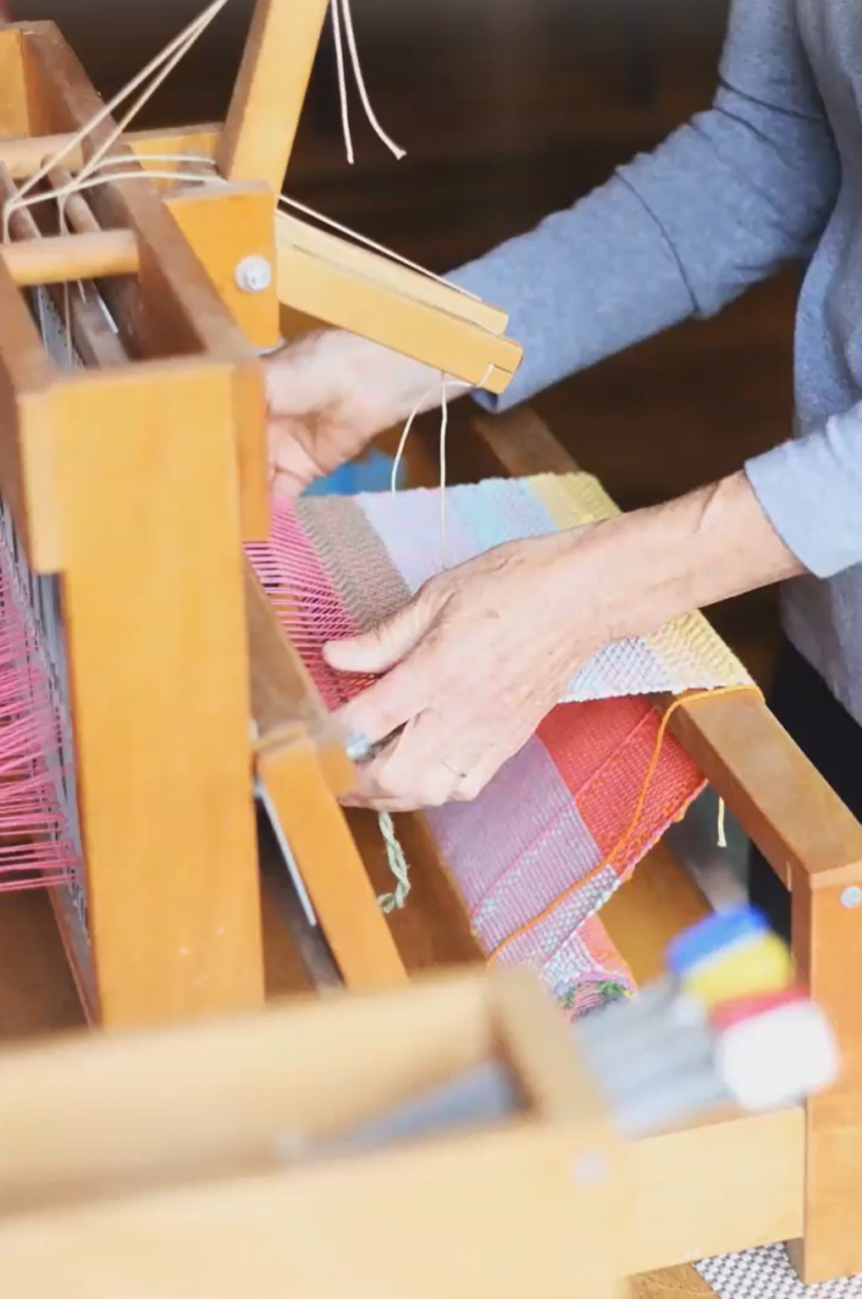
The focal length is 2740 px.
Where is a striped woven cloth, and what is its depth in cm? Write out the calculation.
Position in the image: (573, 750)
Edge pixels: (382, 492), (628, 987)
Apparent size = √((628 - 382)² + (987 - 492)²) = 553 px
True size ≈ 27.0 cm
Distance = focal length × true size / apparent size = 2740 × 27.0 / 553 = 133.8 cm
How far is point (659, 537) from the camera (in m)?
1.231
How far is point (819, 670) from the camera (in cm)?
142.2
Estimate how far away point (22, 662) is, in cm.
117.1
